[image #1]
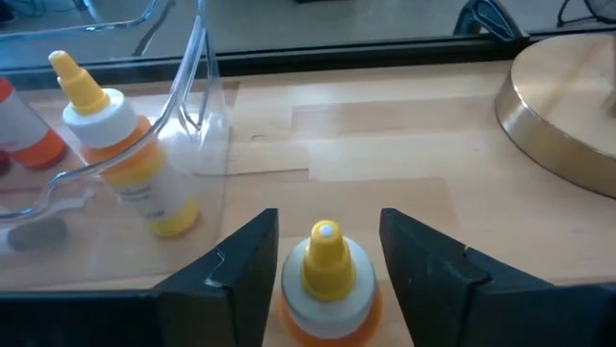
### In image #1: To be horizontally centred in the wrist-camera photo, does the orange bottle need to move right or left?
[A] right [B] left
[A] right

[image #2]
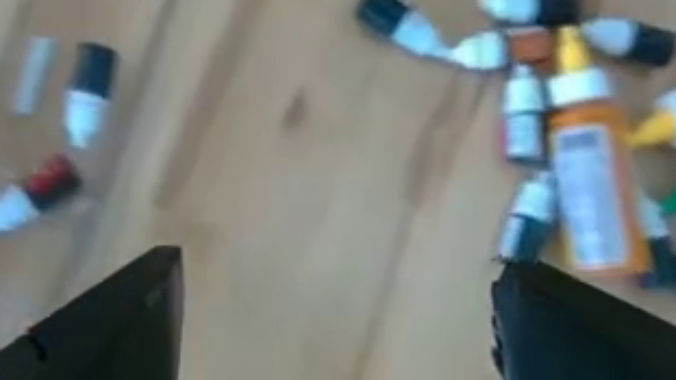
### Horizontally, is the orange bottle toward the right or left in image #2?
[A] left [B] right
[B] right

